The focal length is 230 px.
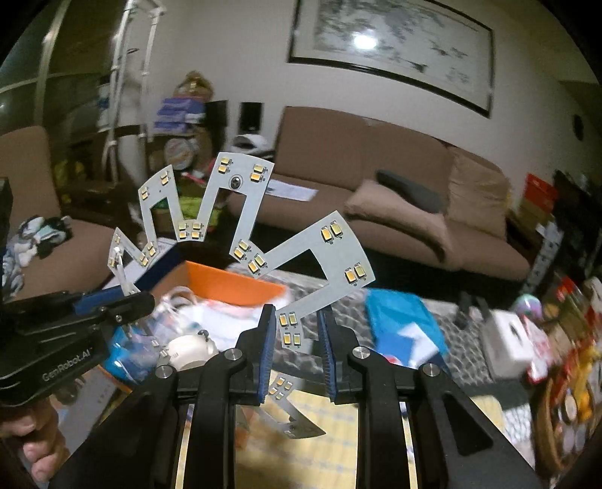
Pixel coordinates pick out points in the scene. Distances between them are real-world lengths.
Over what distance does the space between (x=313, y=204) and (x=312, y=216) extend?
9.4 cm

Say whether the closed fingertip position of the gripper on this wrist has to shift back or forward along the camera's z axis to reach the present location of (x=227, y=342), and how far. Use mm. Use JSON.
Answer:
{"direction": "forward", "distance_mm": 190}

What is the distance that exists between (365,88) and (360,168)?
2.090 feet

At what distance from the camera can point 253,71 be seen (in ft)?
4.434

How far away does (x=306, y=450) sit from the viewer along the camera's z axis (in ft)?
0.821

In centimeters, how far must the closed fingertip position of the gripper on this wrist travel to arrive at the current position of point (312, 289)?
45.9

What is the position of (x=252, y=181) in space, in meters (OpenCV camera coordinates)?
(-0.023, -0.037, 0.119)

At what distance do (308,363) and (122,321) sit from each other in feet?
1.152

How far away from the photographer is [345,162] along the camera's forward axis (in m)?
1.411

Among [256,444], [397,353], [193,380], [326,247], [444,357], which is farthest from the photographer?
[444,357]

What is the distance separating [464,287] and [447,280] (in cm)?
14.1

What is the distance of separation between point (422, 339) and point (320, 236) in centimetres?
44.9

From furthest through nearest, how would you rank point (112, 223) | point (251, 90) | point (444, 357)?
point (251, 90), point (112, 223), point (444, 357)

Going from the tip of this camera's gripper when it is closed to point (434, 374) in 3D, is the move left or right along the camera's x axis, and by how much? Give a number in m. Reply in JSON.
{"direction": "right", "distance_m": 0.050}

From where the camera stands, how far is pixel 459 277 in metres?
0.987

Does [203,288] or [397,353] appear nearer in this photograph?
[397,353]

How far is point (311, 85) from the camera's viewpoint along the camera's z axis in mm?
1367

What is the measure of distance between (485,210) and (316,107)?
138.7cm

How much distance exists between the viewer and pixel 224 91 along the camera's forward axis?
4.722 feet

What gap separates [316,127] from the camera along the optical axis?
1.399 metres

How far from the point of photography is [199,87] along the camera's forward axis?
1.348m

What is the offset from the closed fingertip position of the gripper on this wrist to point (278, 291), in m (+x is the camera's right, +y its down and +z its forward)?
(-0.035, 0.043, 0.311)

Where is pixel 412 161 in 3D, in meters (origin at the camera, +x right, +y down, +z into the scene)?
(0.773, -0.590, 1.327)

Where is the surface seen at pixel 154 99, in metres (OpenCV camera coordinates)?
(-1.050, -1.121, 1.214)

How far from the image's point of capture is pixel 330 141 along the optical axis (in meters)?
1.399

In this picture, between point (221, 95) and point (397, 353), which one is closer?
point (397, 353)

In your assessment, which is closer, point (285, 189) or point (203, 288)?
point (203, 288)
